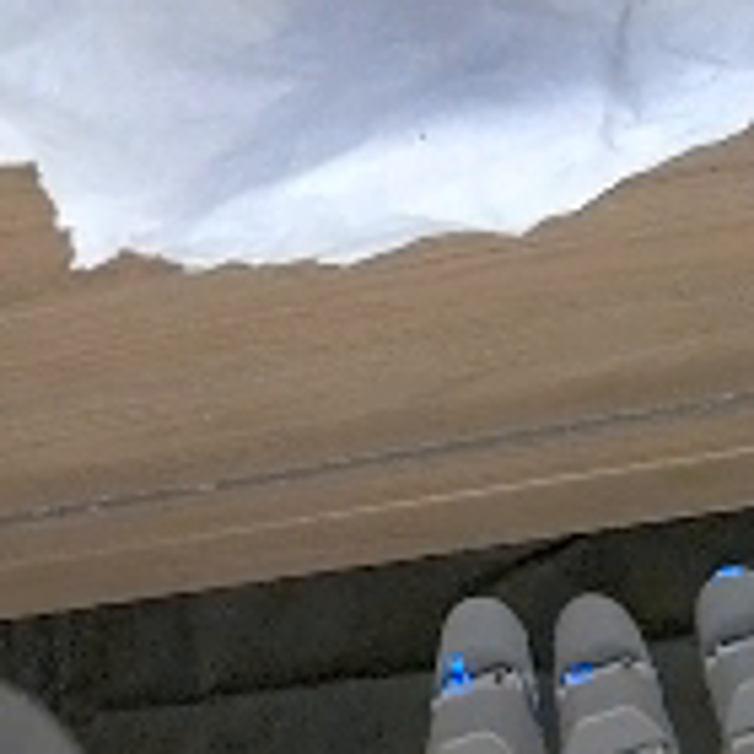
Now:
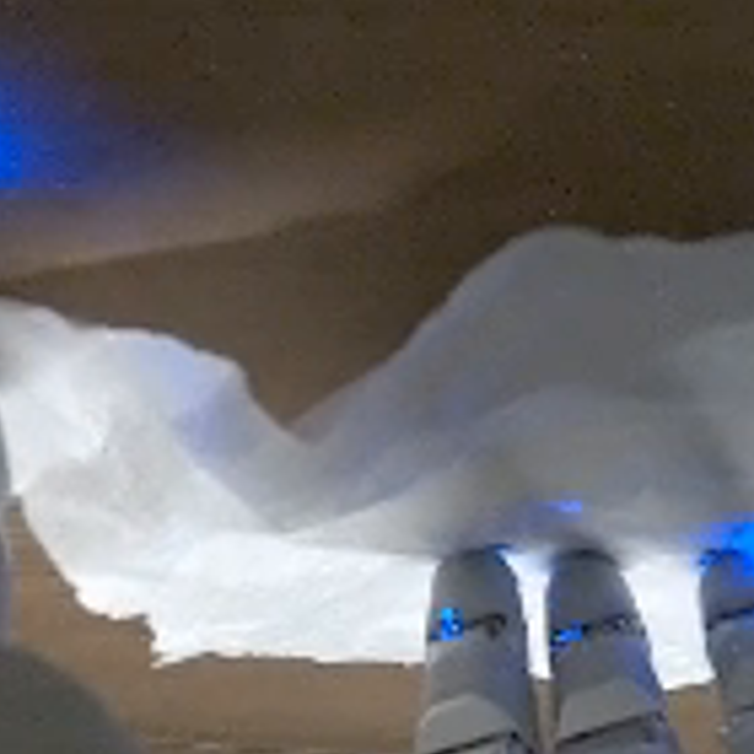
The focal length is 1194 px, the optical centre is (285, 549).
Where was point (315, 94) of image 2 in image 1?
out of view
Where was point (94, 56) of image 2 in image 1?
out of view
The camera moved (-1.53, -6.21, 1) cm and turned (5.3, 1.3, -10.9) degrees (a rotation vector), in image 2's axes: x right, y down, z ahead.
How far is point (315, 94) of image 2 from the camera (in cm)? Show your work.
Same point in image 1: out of view, so can't triangulate
Estimated depth ≈ 9.8 cm
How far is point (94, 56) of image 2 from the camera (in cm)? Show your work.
Same point in image 1: out of view, so can't triangulate
Estimated depth ≈ 9.6 cm
